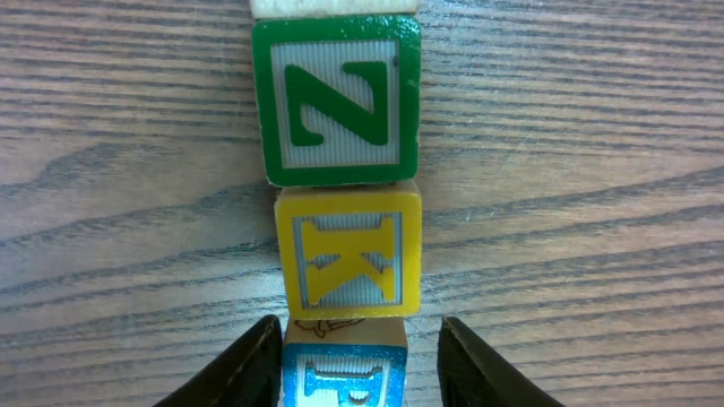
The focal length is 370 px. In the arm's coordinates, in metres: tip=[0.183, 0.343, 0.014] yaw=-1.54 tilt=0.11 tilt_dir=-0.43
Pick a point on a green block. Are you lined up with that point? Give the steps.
Green block: pixel (335, 63)
Where the gripper would land: (358, 336)
Error right in the image ≈ -0.005 m
Error up in the image ≈ 0.065 m
Image right, in the arm's axes = (cos(yaw), sin(yaw)) = (cos(-1.54), sin(-1.54)) = (0.031, -1.000)
Image up, in the arm's axes = (-sin(yaw), cos(yaw)) = (1.000, 0.031)
Move = error right × image right + error up × image up = -0.005 × (0.031, -1.000) + 0.065 × (1.000, 0.031) = (0.065, 0.007) m
Goal = tip + move = (0.183, 0.343) + (0.065, 0.007) = (0.248, 0.350) m
Distance to move = √(0.065² + 0.007²) = 0.065 m
Lined up (within 0.02 m)? 0.065 ≥ 0.02, so no
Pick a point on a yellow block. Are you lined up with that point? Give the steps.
Yellow block: pixel (347, 227)
Where the gripper would land: (358, 336)
Error right in the image ≈ -0.003 m
Error up in the image ≈ 0.034 m
Image right, in the arm's axes = (cos(yaw), sin(yaw)) = (cos(-1.54), sin(-1.54)) = (0.031, -1.000)
Image up, in the arm's axes = (-sin(yaw), cos(yaw)) = (1.000, 0.031)
Move = error right × image right + error up × image up = -0.003 × (0.031, -1.000) + 0.034 × (1.000, 0.031) = (0.034, 0.004) m
Goal = tip + move = (0.183, 0.343) + (0.034, 0.004) = (0.217, 0.347) m
Distance to move = √(0.034² + 0.004²) = 0.034 m
Lined up (within 0.02 m)? 0.034 ≥ 0.02, so no
